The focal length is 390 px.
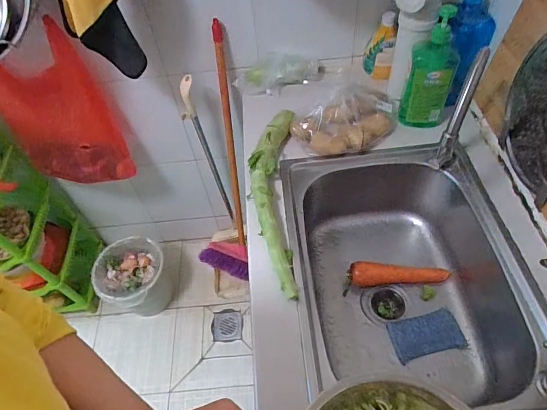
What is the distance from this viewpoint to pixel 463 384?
0.74 m

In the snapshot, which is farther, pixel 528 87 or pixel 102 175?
pixel 102 175

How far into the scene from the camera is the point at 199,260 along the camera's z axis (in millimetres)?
1505

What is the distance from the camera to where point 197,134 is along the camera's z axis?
1.15 meters

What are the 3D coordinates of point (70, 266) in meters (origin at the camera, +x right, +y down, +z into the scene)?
(-0.737, 0.222, 1.406)

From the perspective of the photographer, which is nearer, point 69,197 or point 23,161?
point 23,161

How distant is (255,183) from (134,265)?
788 mm

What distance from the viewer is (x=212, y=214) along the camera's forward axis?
4.983ft

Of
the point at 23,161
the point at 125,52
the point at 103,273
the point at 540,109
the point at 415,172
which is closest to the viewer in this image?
the point at 540,109

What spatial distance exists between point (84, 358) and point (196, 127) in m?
0.82

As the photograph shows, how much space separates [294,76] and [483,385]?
2.852 ft

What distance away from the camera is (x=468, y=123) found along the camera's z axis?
37.40 inches

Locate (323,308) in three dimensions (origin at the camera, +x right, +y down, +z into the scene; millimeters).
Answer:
(113, 234, 875)

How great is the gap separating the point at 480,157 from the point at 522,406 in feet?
1.67

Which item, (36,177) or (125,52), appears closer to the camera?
(125,52)

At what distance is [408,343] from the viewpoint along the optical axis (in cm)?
81.1

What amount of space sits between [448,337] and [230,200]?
0.88m

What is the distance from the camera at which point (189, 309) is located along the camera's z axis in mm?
1478

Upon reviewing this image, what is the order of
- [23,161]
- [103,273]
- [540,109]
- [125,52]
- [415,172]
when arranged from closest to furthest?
1. [540,109]
2. [125,52]
3. [415,172]
4. [23,161]
5. [103,273]

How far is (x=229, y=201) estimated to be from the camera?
1459mm

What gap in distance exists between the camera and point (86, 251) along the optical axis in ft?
5.27

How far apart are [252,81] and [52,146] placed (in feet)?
1.88

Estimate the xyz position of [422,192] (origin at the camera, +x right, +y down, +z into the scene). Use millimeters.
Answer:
(361, -31, 940)
